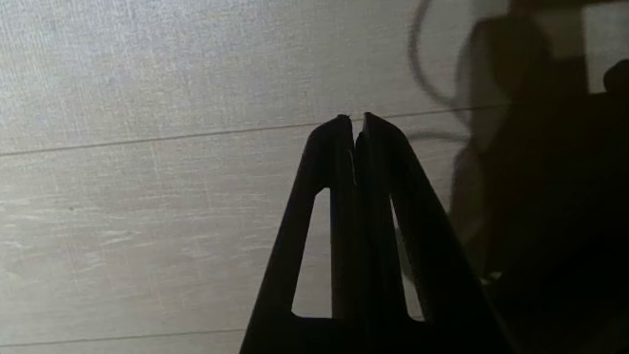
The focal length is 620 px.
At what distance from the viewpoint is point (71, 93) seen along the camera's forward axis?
0.473m

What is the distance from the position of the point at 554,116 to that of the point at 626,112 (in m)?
0.055

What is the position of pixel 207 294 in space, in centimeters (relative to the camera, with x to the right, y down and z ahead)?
(-9.5, 10.4, 55.3)

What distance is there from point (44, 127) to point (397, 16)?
28.7 centimetres

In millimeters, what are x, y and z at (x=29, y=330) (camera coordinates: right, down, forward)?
(-267, 144, 578)

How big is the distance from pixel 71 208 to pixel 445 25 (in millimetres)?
336

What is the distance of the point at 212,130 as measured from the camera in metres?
0.485

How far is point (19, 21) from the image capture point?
1.474 ft

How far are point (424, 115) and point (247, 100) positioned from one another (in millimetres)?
136

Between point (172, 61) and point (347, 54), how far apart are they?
0.131m

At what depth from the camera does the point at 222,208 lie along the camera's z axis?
51.5 cm

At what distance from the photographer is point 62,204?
51.6 cm

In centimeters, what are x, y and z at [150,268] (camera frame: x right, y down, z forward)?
(-14.3, 8.0, 54.2)

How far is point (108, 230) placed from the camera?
52.7cm

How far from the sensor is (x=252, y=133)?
486 millimetres

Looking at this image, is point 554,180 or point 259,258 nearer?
point 554,180

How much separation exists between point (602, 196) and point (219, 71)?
321 mm

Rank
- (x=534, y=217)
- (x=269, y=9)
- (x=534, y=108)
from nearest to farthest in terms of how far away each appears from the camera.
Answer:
(x=269, y=9), (x=534, y=108), (x=534, y=217)

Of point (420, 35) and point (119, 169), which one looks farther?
point (119, 169)

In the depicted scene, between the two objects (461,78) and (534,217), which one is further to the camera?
(534,217)

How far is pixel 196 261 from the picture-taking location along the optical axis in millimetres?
538

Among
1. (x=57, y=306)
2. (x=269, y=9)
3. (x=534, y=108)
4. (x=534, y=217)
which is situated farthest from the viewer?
(x=57, y=306)

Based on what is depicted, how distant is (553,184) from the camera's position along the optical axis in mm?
501
